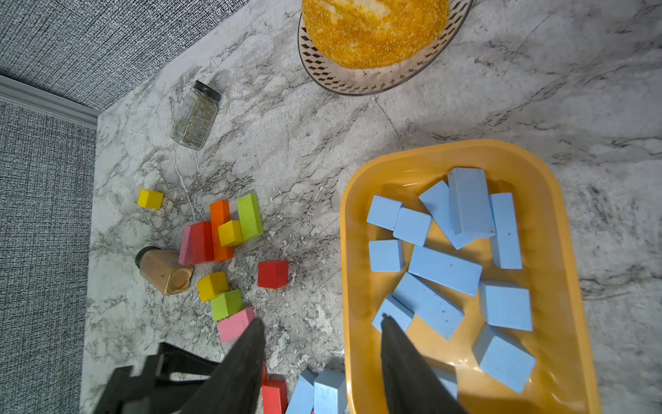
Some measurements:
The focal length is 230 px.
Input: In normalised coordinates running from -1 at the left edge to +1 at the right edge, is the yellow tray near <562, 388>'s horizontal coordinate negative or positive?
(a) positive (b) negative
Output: (a) positive
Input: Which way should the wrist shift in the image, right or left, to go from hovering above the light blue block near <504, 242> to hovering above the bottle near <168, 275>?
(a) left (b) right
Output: (a) left
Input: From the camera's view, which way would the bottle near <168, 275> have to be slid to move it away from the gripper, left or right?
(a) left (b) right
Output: (a) left
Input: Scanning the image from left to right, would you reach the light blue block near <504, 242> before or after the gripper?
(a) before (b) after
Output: (b) after
